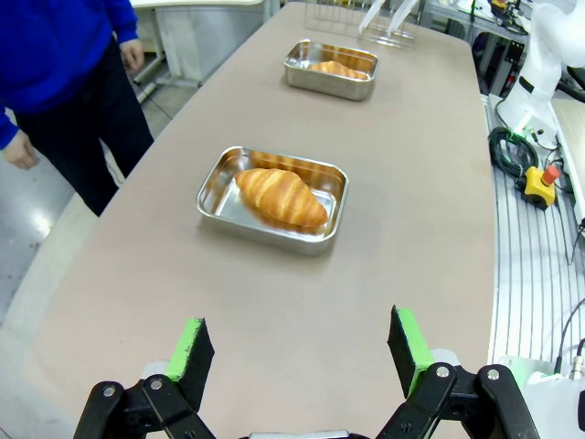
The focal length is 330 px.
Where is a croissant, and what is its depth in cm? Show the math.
Location: (277, 191)
Endpoints: (235, 177), (325, 210)
Apparent size = √((325 - 235)² + (210 - 177)²) = 96 px
Actual size ≈ 13.9 cm
Depth = focal length × actual size / apparent size = 330 × 13.9 / 96 = 47.8 cm
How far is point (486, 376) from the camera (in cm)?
8.6
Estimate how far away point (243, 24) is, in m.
2.25
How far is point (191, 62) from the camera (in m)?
2.02
